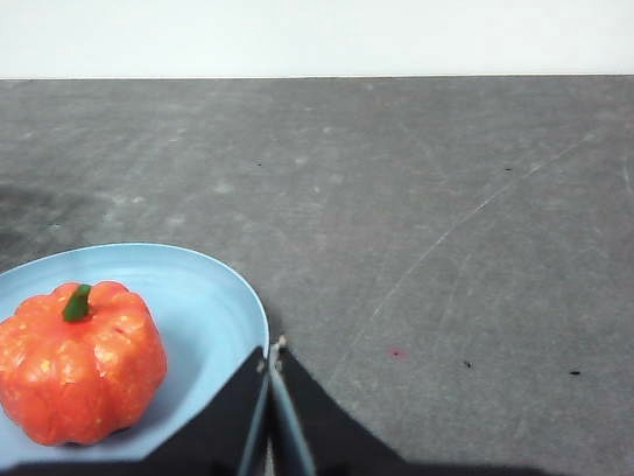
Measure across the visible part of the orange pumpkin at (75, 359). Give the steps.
True span ≈ 7.5 cm
Endpoints: (49, 294), (106, 435)
Span in pixels = √((106 - 49)² + (435 - 294)²) = 152 px
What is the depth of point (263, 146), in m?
0.549
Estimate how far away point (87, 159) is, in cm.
54.8
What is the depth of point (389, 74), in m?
0.723
